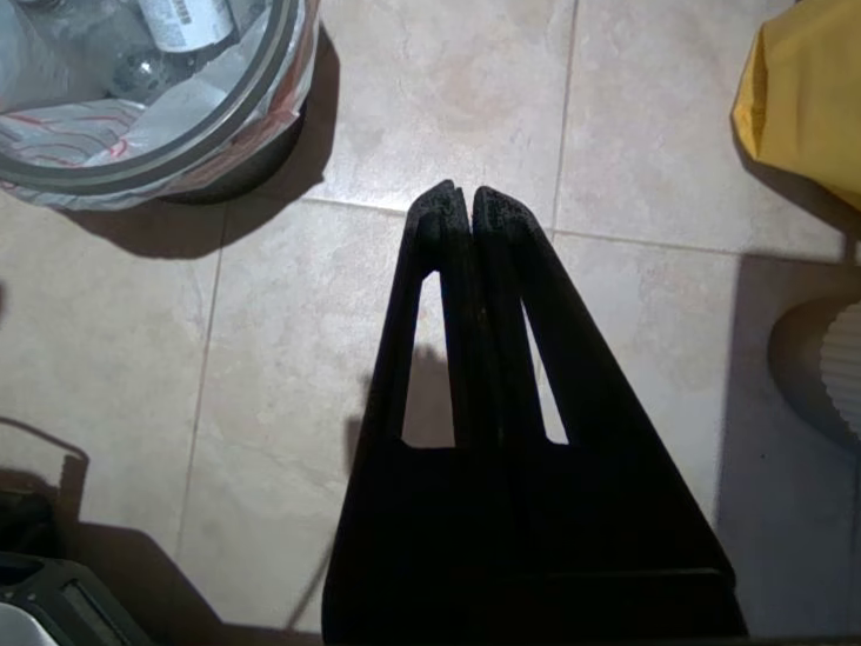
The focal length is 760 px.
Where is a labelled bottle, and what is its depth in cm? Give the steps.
Position in the image: (85, 21)
Edges: (62, 56), (118, 0)
Apparent size = sqrt((118 - 62)^2 + (56 - 0)^2) = 79 px
True size: about 6.0 cm
Depth = focal length * true size / apparent size = 760 * 6.0 / 79 = 57.7 cm
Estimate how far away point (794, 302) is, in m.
0.701
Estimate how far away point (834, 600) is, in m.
0.683
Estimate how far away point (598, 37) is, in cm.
71.8
